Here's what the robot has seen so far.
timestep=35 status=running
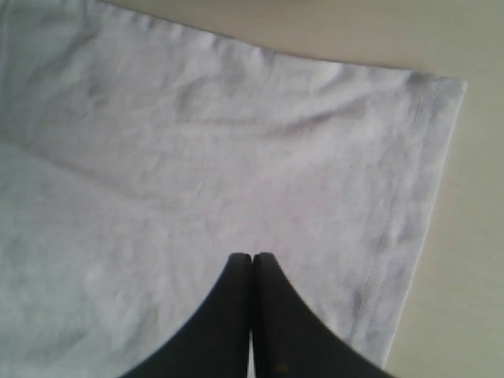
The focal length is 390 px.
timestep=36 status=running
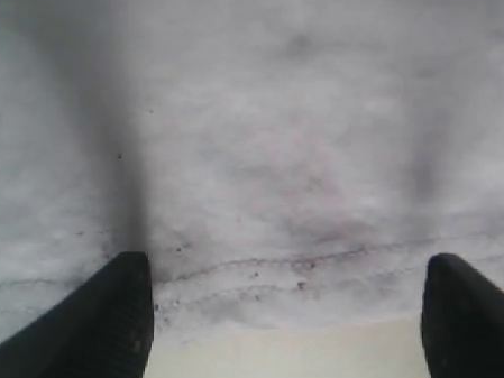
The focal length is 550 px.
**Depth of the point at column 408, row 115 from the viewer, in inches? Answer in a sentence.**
Looking through the camera, the point at column 408, row 115 is about 5.1 inches away.

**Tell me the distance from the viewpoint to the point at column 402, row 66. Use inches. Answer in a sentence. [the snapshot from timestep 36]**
The point at column 402, row 66 lies at roughly 4.9 inches from the camera.

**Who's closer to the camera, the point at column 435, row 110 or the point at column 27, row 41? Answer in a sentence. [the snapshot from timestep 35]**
Of the point at column 435, row 110 and the point at column 27, row 41, the one in front from the camera's view is the point at column 435, row 110.

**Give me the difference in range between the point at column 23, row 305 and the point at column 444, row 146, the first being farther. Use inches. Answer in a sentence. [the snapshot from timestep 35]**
The point at column 23, row 305 sits deeper in the scene than the point at column 444, row 146, by 1.7 inches.

